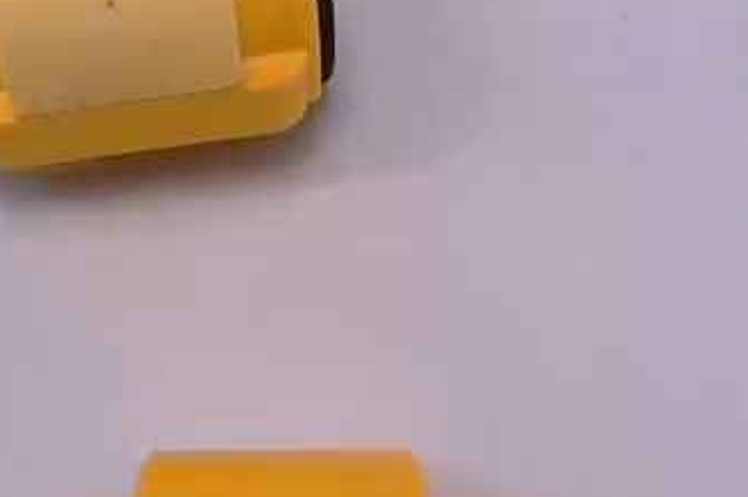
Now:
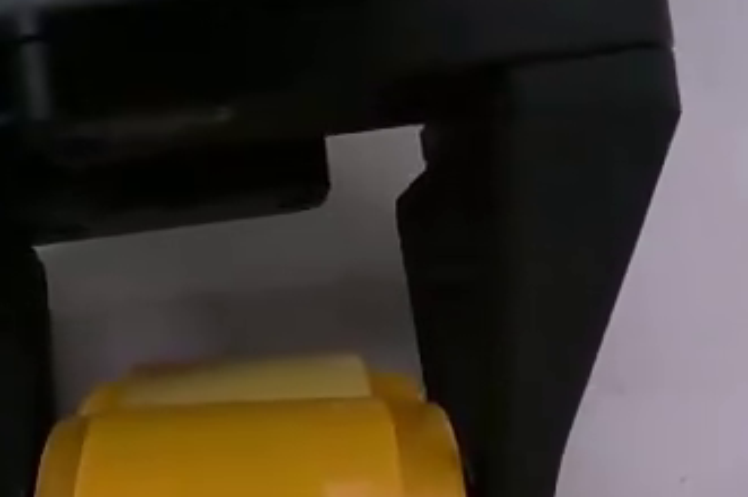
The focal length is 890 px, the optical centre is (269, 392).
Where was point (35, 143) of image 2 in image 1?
out of view
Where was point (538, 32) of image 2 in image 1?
out of view
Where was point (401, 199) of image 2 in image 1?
out of view
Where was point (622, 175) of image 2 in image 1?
moved
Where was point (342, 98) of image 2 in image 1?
moved
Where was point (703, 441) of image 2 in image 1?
out of view
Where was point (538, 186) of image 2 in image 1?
out of view
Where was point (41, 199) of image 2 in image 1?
out of view
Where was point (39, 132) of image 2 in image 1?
out of view
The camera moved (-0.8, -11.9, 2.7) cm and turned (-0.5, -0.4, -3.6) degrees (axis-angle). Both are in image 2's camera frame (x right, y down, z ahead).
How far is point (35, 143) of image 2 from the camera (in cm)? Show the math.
In image 1: out of view, so can't triangulate
Estimated depth ≈ 9.6 cm
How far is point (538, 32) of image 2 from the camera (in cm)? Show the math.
In image 1: out of view, so can't triangulate
Estimated depth ≈ 8.8 cm
